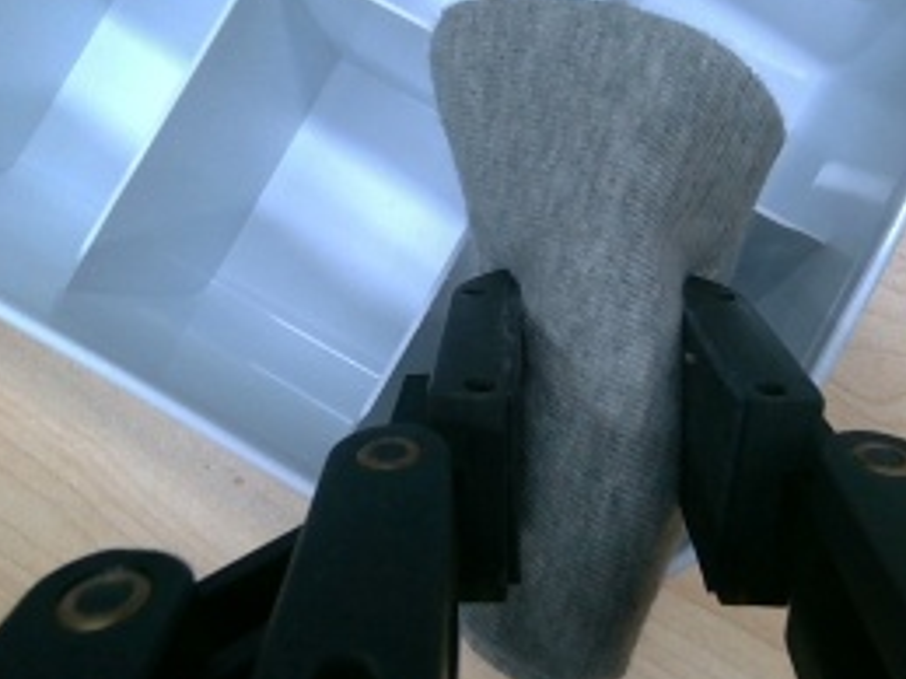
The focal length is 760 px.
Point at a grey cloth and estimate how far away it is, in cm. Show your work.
Position in the image: (610, 120)
Edge pixels: (601, 0), (637, 632)
Apparent size = √((637 − 601)² + (632 − 0)²) = 633 px
True size ≈ 7.6 cm
Distance from the camera = focal length × true size ÷ apparent size = 760 × 7.6 ÷ 633 = 9.1 cm
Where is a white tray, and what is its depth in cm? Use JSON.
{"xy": [117, 124], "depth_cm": 19.9}
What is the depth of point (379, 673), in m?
0.048
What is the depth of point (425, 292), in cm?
19.6
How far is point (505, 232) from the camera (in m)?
0.100
